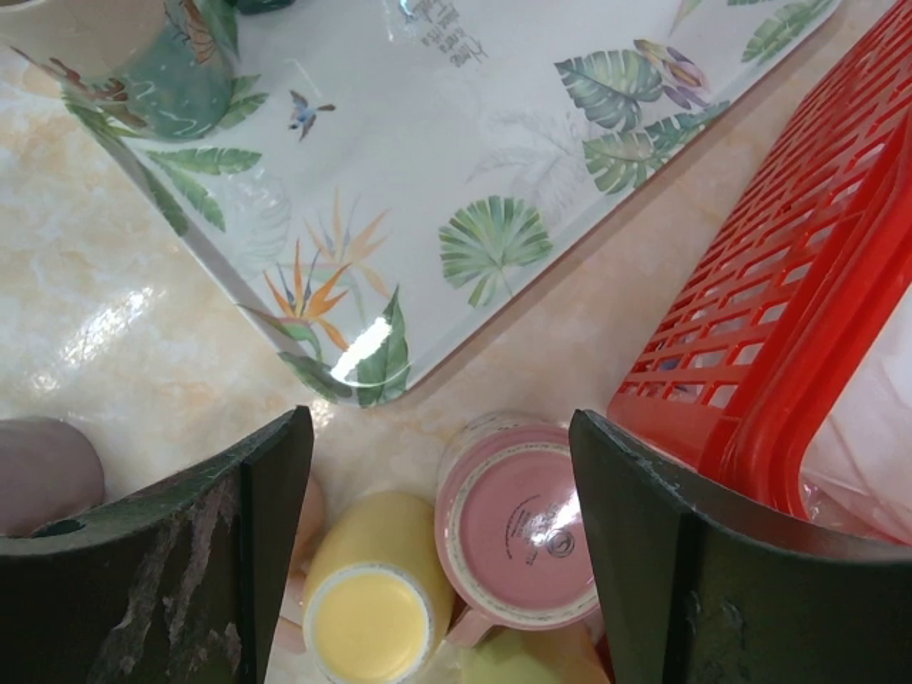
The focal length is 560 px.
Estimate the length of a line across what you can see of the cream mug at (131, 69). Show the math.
Physical size ≈ 10.3 cm
Endpoints: (42, 69), (230, 69)
Size in pixels = 230 - 42 = 188 px
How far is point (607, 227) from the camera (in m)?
0.36
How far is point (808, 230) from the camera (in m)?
0.19
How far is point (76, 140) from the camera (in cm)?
35.7
